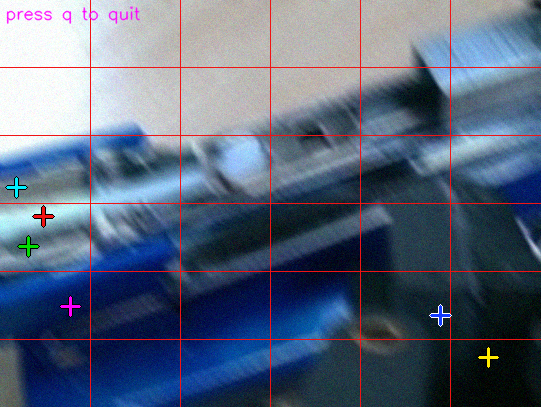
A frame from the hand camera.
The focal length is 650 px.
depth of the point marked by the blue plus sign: 6.7cm
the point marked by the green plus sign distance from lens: 9.9cm
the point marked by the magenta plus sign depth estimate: 9.8cm
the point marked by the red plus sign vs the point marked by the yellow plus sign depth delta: 3.3cm
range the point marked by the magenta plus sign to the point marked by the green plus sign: 1.0cm
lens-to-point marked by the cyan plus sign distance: 10.5cm
